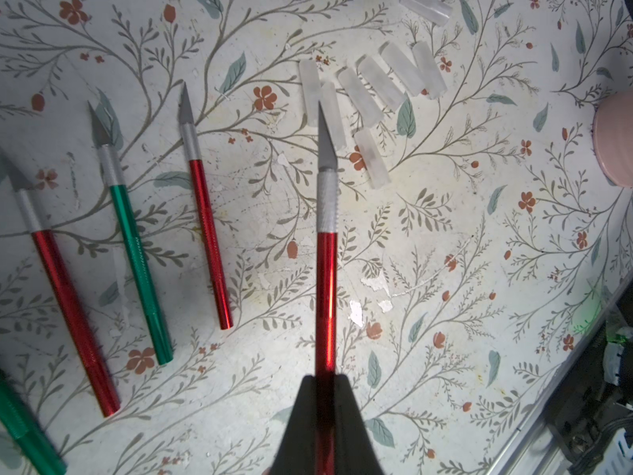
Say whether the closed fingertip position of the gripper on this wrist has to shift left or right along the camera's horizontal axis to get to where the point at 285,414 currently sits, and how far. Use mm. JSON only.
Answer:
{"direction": "left", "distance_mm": 22}

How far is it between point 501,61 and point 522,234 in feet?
0.475

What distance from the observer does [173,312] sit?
0.155 meters

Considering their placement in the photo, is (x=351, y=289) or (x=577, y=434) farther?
(x=577, y=434)

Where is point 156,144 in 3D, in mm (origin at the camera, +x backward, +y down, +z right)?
(-155, -50, -93)

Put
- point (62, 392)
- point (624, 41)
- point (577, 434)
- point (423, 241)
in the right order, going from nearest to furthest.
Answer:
point (62, 392)
point (423, 241)
point (577, 434)
point (624, 41)

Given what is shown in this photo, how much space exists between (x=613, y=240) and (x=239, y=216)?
365 mm

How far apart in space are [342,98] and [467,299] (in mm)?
175

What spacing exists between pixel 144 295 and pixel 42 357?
0.055m

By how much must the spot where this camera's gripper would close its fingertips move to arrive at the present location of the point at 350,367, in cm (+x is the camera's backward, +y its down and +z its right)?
(-8.8, 3.3, 2.1)

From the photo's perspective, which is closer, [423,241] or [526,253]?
[423,241]

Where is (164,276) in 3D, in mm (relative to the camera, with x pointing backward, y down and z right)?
(-155, 21, -87)

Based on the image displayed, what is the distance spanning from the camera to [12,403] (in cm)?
13.1

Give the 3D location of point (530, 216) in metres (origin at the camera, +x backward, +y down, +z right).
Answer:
(-0.234, -0.018, 0.192)

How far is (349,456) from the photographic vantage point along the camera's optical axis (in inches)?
2.40

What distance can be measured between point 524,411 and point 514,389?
0.071ft

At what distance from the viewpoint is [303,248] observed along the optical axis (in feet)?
0.582

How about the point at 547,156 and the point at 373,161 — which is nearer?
the point at 373,161

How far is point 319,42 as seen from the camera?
0.185 metres

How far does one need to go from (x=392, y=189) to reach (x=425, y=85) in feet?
0.280

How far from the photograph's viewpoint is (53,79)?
5.64 inches

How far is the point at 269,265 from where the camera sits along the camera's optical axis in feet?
0.561

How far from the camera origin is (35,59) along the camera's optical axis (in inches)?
5.56

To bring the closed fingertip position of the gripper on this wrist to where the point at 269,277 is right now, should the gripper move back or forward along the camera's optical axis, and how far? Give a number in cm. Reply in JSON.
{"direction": "forward", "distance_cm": 7.5}

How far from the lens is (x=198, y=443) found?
15.6cm

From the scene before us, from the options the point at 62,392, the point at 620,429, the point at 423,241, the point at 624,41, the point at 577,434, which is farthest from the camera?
the point at 624,41

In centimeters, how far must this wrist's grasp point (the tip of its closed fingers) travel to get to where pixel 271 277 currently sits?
8.6
